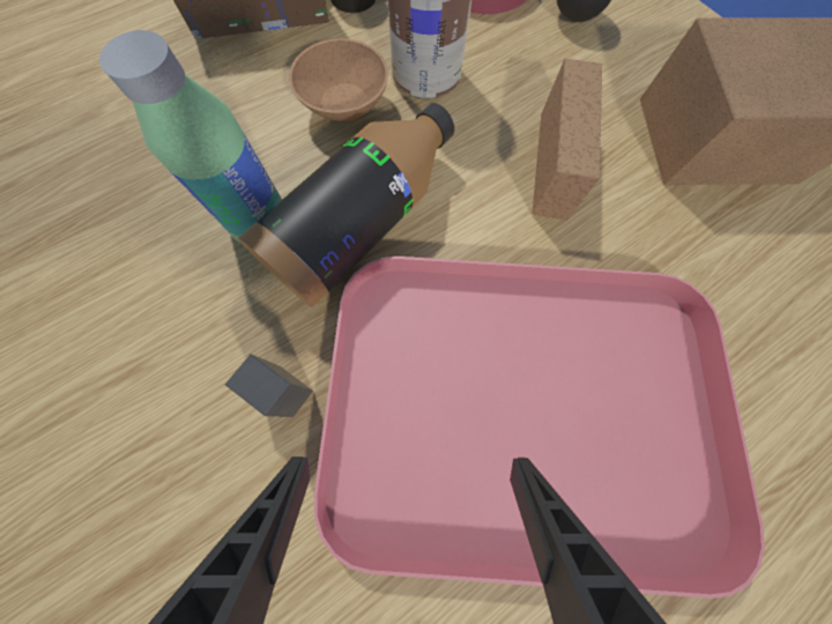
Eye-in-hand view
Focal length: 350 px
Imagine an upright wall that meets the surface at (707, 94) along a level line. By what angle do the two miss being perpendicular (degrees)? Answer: ~90°
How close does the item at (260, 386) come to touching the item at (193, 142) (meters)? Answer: ~0.100 m
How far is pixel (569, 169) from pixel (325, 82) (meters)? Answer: ~0.232 m
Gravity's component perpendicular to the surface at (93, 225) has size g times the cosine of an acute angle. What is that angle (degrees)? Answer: ~0°
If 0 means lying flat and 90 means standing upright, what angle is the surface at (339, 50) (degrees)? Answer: ~63°
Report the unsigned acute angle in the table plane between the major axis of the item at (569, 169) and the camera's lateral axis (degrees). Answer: ~80°
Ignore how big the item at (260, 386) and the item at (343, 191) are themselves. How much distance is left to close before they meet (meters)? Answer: ~0.045 m
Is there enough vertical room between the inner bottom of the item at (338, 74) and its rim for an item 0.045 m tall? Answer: No
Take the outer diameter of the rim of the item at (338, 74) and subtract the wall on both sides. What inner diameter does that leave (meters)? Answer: ~0.078 m
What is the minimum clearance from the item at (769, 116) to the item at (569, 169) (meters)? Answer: ~0.067 m
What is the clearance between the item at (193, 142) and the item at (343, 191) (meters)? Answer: ~0.010 m
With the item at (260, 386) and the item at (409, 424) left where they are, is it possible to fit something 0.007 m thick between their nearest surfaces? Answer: Yes
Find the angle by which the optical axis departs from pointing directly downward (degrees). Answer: ~18°
